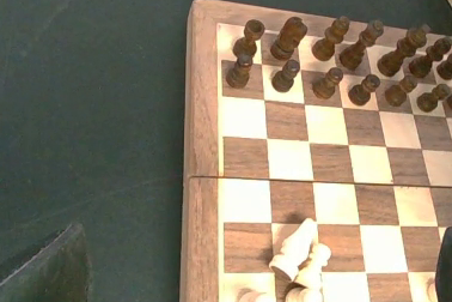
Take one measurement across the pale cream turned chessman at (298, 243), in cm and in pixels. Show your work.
Actual size ≈ 3.8 cm
Opposite edges: (279, 274), (314, 220)
Size in pixels = √((314 - 279)² + (274 - 220)²) = 64 px
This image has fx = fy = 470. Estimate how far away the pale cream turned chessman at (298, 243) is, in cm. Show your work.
Depth = focal length × actual size / size in pixels = 470 × 3.8 / 64 = 27.9 cm
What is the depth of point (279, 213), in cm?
29.6
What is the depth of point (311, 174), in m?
0.317
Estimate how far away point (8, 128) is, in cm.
29.7
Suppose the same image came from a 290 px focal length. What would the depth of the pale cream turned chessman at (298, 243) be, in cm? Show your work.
Depth = focal length × actual size / size in pixels = 290 × 3.8 / 64 = 17.2 cm
